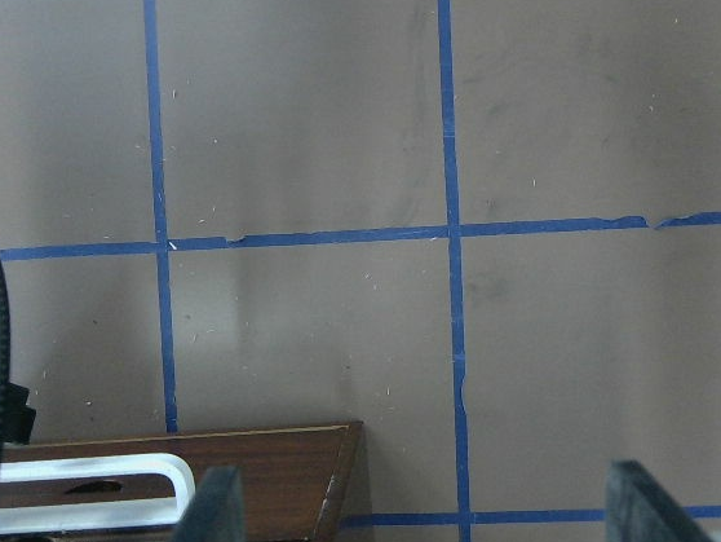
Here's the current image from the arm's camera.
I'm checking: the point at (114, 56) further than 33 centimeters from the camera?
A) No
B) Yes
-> B
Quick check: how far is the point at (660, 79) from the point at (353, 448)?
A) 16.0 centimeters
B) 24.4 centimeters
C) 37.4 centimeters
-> C
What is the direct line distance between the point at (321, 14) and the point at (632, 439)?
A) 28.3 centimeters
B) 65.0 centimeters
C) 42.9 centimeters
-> C
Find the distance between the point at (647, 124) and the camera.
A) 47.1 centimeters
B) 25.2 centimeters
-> A
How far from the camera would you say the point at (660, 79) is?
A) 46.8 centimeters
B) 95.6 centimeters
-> A
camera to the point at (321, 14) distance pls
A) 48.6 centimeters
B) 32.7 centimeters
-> A
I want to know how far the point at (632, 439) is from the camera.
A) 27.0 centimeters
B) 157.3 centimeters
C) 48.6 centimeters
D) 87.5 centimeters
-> C
